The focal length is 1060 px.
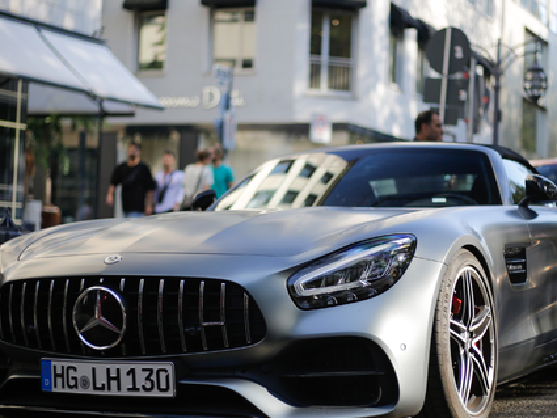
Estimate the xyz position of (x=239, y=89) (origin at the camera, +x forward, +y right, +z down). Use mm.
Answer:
(27834, -1035, -3142)

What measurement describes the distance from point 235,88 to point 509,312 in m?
23.5

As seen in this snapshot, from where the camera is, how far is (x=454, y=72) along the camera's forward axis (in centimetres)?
1325

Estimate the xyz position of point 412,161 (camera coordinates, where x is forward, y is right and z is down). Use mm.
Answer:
(5448, 692, -244)

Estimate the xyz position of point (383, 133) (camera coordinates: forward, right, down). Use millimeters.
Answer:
(28538, 2841, -2060)

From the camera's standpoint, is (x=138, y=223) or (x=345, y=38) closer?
(x=138, y=223)

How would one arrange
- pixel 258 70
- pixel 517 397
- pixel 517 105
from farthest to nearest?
pixel 517 105 → pixel 258 70 → pixel 517 397

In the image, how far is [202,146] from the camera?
28.5 metres

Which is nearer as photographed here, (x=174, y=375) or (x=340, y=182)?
(x=174, y=375)

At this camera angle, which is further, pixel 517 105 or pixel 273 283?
pixel 517 105

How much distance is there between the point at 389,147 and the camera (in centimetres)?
564

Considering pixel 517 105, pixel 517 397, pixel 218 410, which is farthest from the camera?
pixel 517 105

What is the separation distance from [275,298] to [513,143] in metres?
40.4

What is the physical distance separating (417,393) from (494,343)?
0.76 m

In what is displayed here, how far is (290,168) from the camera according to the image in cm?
566

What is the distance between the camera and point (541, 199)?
211 inches

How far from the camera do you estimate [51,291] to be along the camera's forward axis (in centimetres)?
398

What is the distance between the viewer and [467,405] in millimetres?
4247

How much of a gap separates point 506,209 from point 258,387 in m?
1.94

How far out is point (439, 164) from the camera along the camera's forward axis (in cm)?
544

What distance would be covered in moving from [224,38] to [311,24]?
2.46m

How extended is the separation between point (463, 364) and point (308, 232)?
831mm

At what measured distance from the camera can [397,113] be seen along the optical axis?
2941cm
